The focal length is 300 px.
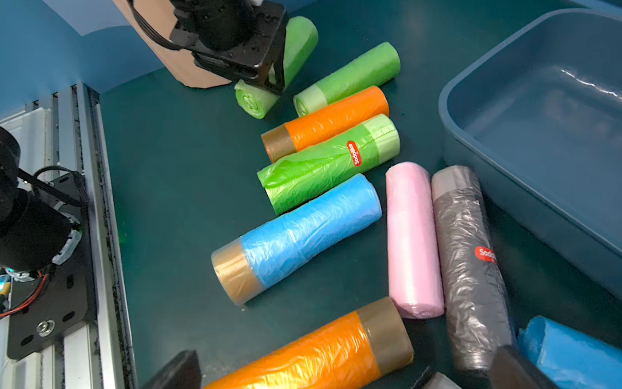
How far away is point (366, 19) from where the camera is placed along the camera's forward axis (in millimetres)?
538

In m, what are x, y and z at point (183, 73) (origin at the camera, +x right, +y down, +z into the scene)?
(-0.186, -0.165, 0.460)

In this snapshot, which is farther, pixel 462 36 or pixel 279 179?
pixel 462 36

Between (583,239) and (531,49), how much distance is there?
23.4 cm

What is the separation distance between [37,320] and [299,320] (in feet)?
0.80

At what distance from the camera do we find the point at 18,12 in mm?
460

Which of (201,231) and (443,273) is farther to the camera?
(201,231)

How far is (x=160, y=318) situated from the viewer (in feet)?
0.94

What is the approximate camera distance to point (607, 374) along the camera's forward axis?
16.8 centimetres

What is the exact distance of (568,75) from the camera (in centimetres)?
35.5

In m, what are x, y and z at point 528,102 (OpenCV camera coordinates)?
(0.265, -0.104, 0.349)

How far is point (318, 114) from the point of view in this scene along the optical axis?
0.35 m

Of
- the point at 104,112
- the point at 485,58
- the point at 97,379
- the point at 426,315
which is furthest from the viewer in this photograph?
the point at 104,112

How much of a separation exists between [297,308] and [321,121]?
0.620 feet

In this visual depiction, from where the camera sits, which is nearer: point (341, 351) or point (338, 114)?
point (341, 351)

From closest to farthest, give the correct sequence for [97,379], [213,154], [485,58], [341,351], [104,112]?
[341,351]
[97,379]
[485,58]
[213,154]
[104,112]

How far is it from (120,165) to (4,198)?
0.17 metres

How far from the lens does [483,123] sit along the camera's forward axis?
340 millimetres

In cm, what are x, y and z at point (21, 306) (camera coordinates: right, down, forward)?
(-27.1, 9.9, 29.8)

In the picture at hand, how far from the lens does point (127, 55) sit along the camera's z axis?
0.54 meters

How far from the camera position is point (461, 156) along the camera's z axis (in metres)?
0.27

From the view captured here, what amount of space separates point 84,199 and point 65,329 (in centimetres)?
15.2

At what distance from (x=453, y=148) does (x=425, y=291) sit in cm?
13.0
